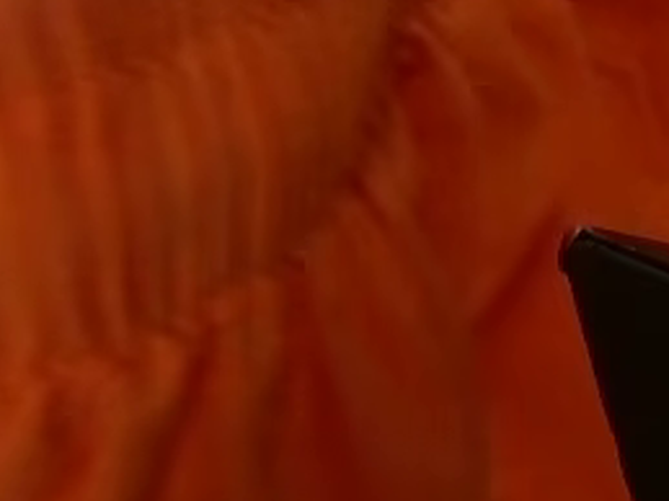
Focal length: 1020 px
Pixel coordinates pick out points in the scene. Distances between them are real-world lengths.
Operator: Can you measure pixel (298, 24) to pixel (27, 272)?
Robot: 2.8 centimetres
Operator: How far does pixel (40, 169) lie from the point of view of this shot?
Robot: 6.5 centimetres
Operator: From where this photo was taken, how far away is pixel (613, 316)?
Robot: 10.0 centimetres
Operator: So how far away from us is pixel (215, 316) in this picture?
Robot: 7.4 centimetres
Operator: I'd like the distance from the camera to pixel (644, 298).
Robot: 9.6 centimetres
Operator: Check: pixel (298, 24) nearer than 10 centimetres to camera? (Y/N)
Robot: Y
